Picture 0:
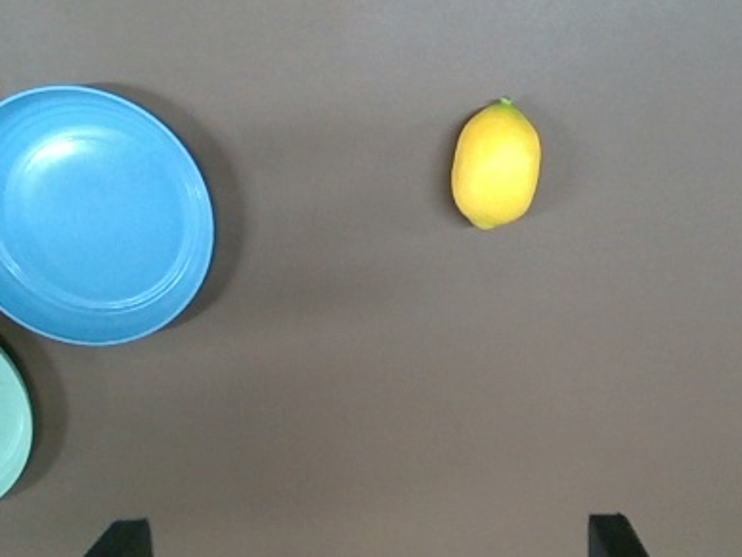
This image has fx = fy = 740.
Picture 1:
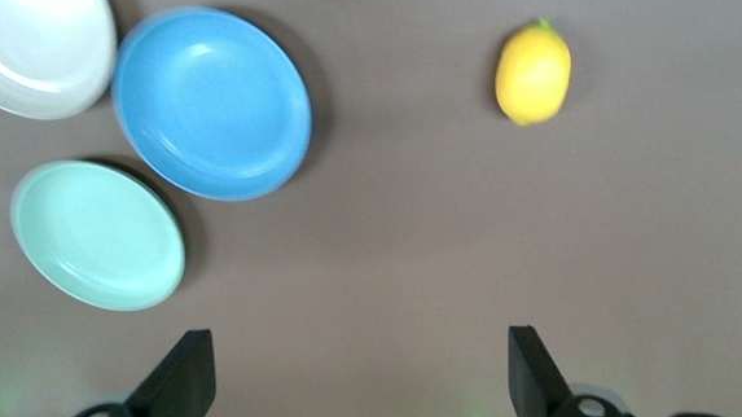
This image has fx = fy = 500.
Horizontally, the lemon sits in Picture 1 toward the right.
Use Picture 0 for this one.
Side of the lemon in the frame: right.
